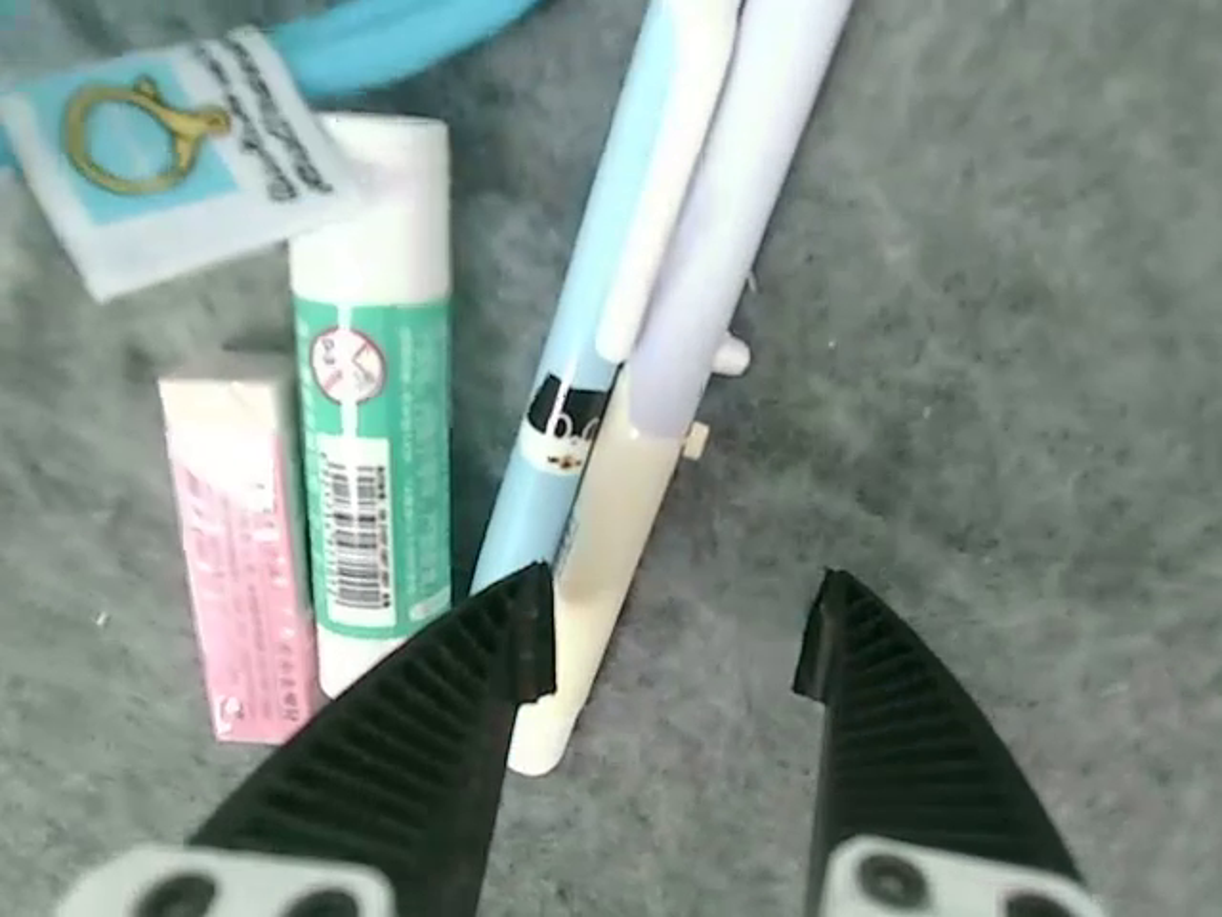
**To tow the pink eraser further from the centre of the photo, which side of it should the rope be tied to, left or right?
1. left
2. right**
1. left

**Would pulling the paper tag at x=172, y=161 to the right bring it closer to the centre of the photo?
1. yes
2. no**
1. yes

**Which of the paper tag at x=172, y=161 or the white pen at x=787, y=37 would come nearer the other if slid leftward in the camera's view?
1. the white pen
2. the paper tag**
1. the white pen

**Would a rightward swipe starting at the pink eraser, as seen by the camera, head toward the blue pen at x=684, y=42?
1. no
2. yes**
2. yes

